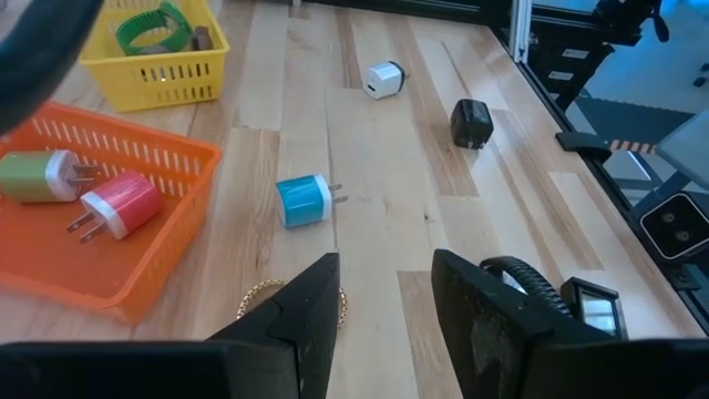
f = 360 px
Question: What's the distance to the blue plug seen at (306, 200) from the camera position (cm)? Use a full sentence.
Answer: The blue plug seen at (306, 200) has a depth from the camera of 25.2 centimetres.

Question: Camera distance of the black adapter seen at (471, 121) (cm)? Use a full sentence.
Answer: The z-distance from the camera to the black adapter seen at (471, 121) is 34.1 centimetres.

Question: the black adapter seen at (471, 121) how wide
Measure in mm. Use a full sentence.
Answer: The real-world width of the black adapter seen at (471, 121) is close to 40 millimetres.

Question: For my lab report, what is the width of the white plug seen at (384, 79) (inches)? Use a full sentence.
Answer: Measured across, the white plug seen at (384, 79) comes to 1.8 inches.

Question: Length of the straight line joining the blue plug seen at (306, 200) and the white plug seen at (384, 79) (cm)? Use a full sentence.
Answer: The segment joining the blue plug seen at (306, 200) and the white plug seen at (384, 79) has a length of 18.6 centimetres.

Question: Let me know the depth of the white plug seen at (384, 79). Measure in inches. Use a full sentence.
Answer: Along the camera's viewing axis, the white plug seen at (384, 79) is 14.6 inches out.

